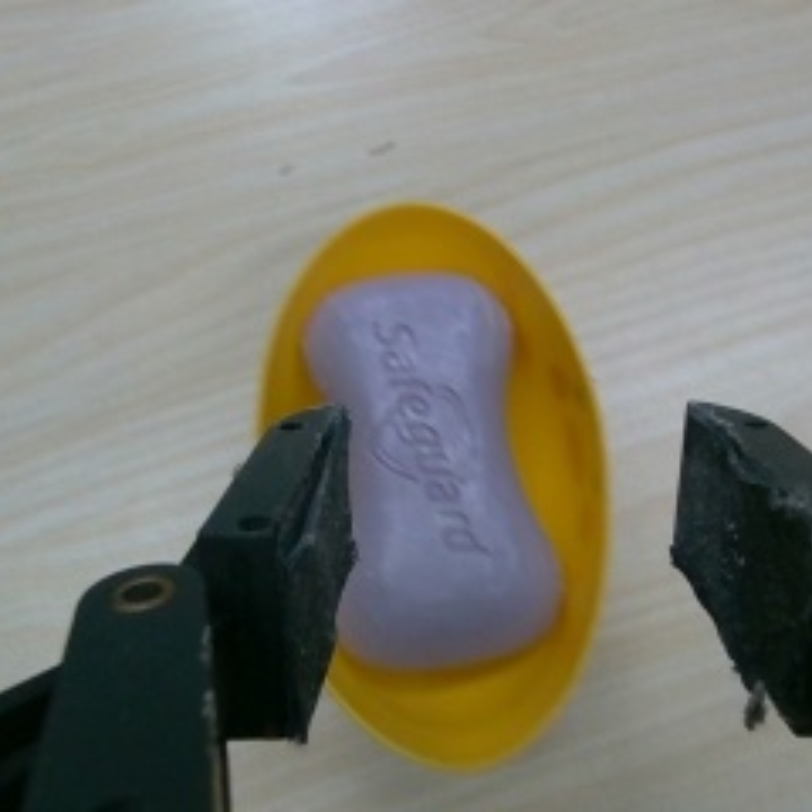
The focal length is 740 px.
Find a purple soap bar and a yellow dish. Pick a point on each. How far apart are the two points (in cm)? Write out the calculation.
Purple soap bar: pixel (455, 583), depth: about 15.1 cm
Yellow dish: pixel (465, 715), depth: about 15.2 cm
Offset in the image plane: about 2.8 cm
Depth offset = 15.2 - 15.1 = 0.1 cm
Distance = sqrt(offset in the image plane^2 + depth offset^2) = sqrt(2.8^2 + 0.1^2) = 2.8 cm
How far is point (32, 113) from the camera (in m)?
0.253
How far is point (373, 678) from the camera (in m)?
0.155
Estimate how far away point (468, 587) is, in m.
0.151
